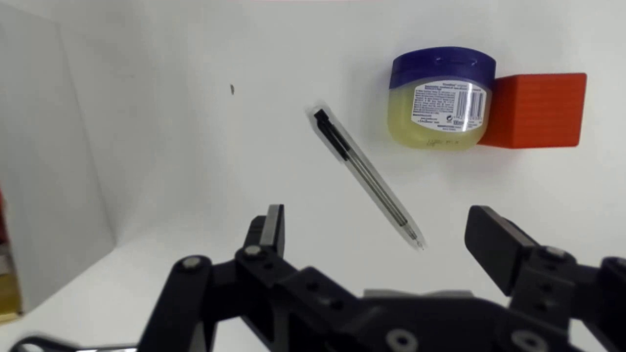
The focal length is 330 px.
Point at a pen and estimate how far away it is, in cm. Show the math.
Pixel: (409, 231)
Endpoints: (317, 111), (424, 248)
Size in pixels = √((424 − 317)² + (248 − 111)²) = 174 px
True size ≈ 15.1 cm
Depth = focal length × true size ÷ size in pixels = 330 × 15.1 ÷ 174 = 28.6 cm
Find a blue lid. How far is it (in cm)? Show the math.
Pixel: (455, 61)
Endpoints: (393, 67), (495, 68)
Size in pixels = √((495 − 393)² + (68 − 67)²) = 102 px
True size ≈ 6.9 cm
Depth = focal length × true size ÷ size in pixels = 330 × 6.9 ÷ 102 = 22.3 cm
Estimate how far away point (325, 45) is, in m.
0.259
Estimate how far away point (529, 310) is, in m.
0.081
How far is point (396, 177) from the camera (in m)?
0.280
